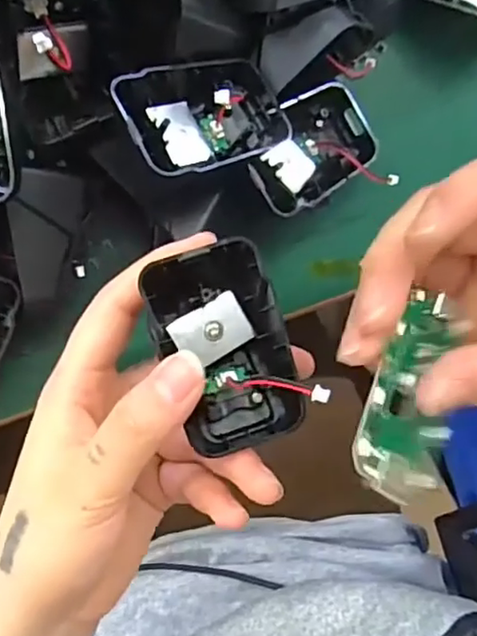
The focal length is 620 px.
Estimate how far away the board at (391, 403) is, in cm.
18.8
